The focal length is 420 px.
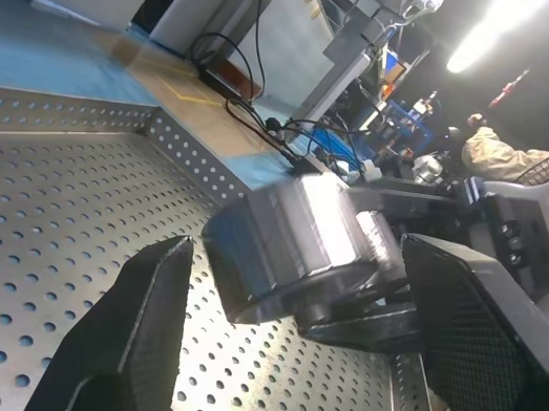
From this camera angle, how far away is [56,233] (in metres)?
0.249

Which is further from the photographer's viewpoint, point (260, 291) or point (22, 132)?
point (22, 132)

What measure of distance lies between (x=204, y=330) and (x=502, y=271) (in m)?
0.228

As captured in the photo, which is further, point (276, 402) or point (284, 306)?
point (276, 402)

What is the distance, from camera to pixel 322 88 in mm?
992

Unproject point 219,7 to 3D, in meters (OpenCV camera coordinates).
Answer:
(-0.133, -0.482, 0.998)

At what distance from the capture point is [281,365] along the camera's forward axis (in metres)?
0.305

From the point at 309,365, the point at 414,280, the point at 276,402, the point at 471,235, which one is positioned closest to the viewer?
the point at 414,280

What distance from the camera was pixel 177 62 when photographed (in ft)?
3.061

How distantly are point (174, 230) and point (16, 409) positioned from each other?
207 mm

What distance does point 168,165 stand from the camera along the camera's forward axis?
0.455 metres

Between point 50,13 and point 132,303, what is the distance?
65.2 centimetres

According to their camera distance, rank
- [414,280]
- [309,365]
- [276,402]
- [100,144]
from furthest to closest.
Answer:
[100,144] → [309,365] → [276,402] → [414,280]

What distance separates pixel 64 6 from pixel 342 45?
2.069ft

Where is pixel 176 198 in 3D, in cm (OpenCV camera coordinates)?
(-9.7, -0.7, 40.4)

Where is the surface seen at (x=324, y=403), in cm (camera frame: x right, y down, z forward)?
(3.7, 14.6, 30.3)

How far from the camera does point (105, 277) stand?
0.250m

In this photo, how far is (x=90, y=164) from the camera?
0.342 meters

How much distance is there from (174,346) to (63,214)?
21.8 cm

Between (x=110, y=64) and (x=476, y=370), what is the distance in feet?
2.008

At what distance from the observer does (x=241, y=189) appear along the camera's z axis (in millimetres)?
464

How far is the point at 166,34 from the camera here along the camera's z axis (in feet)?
2.998

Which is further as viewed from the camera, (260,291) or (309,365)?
(309,365)
